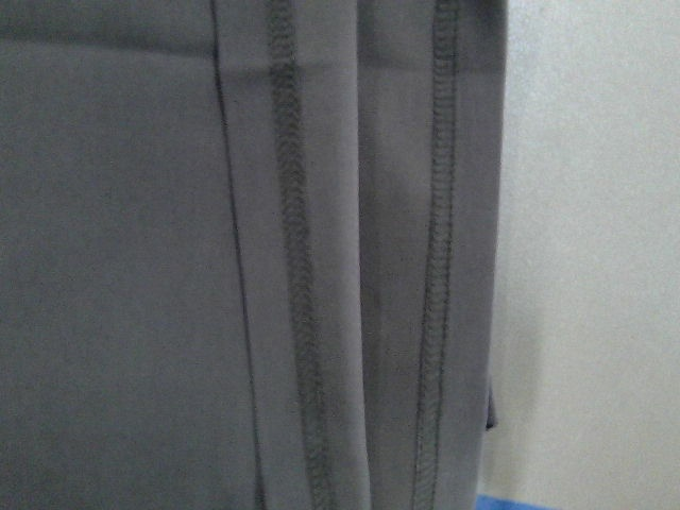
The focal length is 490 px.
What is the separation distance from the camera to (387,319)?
15.1 centimetres

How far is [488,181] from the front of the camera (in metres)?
0.155

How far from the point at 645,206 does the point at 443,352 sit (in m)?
0.089

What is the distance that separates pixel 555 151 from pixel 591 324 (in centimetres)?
6.0

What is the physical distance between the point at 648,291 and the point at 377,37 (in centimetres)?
12.6

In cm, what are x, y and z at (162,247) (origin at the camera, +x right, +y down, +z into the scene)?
(-5.3, -0.2, 14.4)

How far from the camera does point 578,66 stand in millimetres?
164

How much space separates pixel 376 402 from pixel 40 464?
3.94 inches

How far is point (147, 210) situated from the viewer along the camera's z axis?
143mm

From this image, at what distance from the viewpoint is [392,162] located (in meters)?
0.151

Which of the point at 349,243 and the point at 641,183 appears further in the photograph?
the point at 641,183

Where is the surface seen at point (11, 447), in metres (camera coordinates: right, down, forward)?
(-0.096, 0.057, 0.142)

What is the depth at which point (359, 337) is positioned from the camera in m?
0.146

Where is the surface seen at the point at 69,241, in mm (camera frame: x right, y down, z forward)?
(-78, -3, 140)

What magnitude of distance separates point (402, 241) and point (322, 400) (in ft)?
0.174

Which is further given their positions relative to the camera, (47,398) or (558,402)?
(558,402)

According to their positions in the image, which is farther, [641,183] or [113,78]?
[641,183]

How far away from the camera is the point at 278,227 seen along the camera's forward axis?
144mm

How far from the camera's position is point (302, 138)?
14.5 cm

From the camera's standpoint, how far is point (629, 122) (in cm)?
16.8
